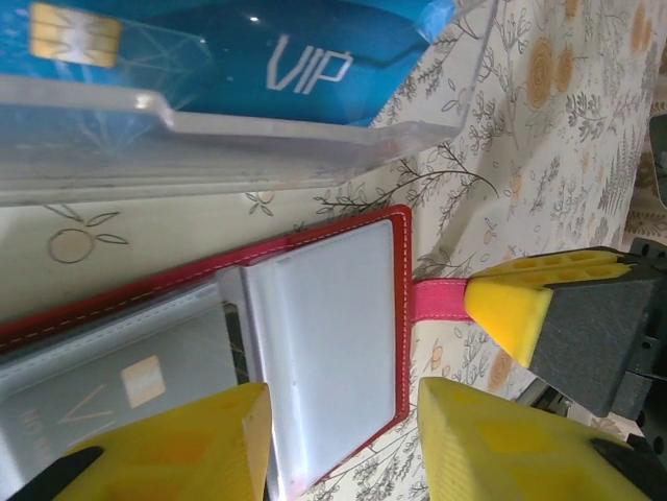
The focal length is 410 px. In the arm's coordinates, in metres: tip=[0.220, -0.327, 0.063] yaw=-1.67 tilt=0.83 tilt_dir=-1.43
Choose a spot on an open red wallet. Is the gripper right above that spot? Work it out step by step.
Open red wallet: pixel (323, 313)
Where the gripper would land: (255, 349)
Gap right in the image ≈ 0.030 m
Gap up in the image ≈ -0.001 m
Image right, in the arm's axes = (cos(yaw), sin(yaw)) = (cos(-1.67), sin(-1.67)) = (-0.099, -0.995)
Image up, in the arm's axes = (-sin(yaw), cos(yaw)) = (0.995, -0.099)
Move = gap right * image right + gap up * image up = 0.030 * (-0.099, -0.995) + (-0.001) * (0.995, -0.099) = (-0.004, -0.030) m
Goal = tip + move = (0.220, -0.327) + (-0.004, -0.030) = (0.216, -0.357) m
Distance to move = sqrt((-0.004)^2 + (-0.030)^2) = 0.030 m
Lined up (within 0.02 m)? 0.030 >= 0.02, so no
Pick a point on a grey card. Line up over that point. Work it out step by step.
Grey card: pixel (104, 386)
Where the gripper would land: (255, 349)
Gap right in the image ≈ -0.039 m
Gap up in the image ≈ 0.006 m (measured in the arm's xy plane; from this camera angle, the point appears below the landing spot)
Image right, in the arm's axes = (cos(yaw), sin(yaw)) = (cos(-1.67), sin(-1.67)) = (-0.099, -0.995)
Image up, in the arm's axes = (-sin(yaw), cos(yaw)) = (0.995, -0.099)
Move = gap right * image right + gap up * image up = -0.039 * (-0.099, -0.995) + 0.006 * (0.995, -0.099) = (0.010, 0.038) m
Goal = tip + move = (0.220, -0.327) + (0.010, 0.038) = (0.230, -0.289) m
Distance to move = sqrt(0.010^2 + 0.038^2) = 0.039 m
Lined up before moving (within 0.02 m)? 0.039 >= 0.02, so no
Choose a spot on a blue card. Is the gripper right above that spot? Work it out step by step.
Blue card: pixel (261, 52)
Where the gripper would land: (255, 349)
Gap right in the image ≈ -0.007 m
Gap up in the image ≈ 0.074 m
Image right, in the arm's axes = (cos(yaw), sin(yaw)) = (cos(-1.67), sin(-1.67)) = (-0.099, -0.995)
Image up, in the arm's axes = (-sin(yaw), cos(yaw)) = (0.995, -0.099)
Move = gap right * image right + gap up * image up = -0.007 * (-0.099, -0.995) + 0.074 * (0.995, -0.099) = (0.074, 0.000) m
Goal = tip + move = (0.220, -0.327) + (0.074, 0.000) = (0.294, -0.327) m
Distance to move = sqrt(0.074^2 + 0.000^2) = 0.074 m
Lined up (within 0.02 m)? 0.074 >= 0.02, so no
